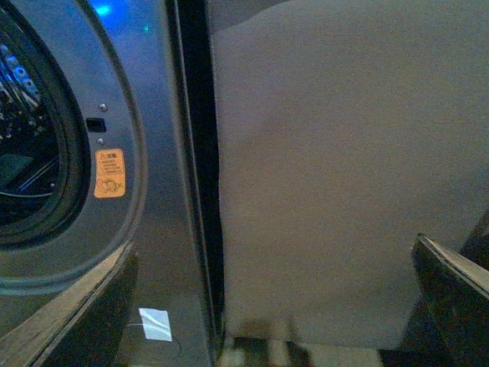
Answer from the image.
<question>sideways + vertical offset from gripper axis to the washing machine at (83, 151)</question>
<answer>left: 0.181 m / down: 0.094 m</answer>
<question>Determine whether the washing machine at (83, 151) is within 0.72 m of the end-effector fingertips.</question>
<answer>yes</answer>
